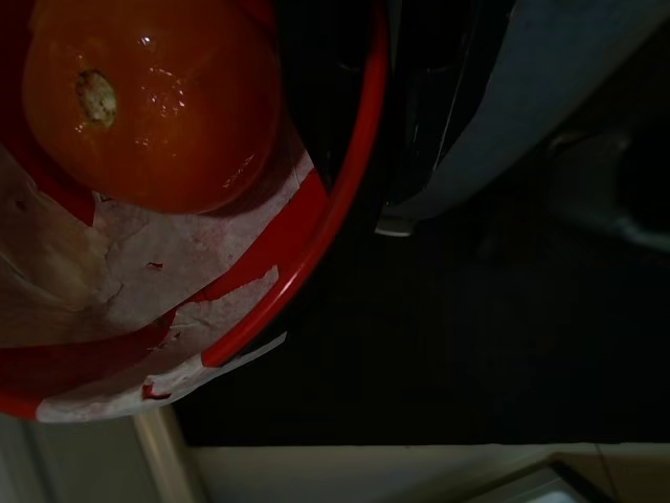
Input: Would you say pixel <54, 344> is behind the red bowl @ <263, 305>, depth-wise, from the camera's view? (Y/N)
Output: Y
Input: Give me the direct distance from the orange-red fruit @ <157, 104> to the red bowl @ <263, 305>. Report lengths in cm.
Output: 5.3
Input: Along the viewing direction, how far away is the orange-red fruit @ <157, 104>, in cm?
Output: 8.7
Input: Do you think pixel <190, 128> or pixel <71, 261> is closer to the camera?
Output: pixel <190, 128>
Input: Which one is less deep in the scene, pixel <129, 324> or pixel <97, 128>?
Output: pixel <97, 128>
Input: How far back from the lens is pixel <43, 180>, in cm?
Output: 13.2
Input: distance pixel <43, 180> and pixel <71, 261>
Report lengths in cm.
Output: 2.7
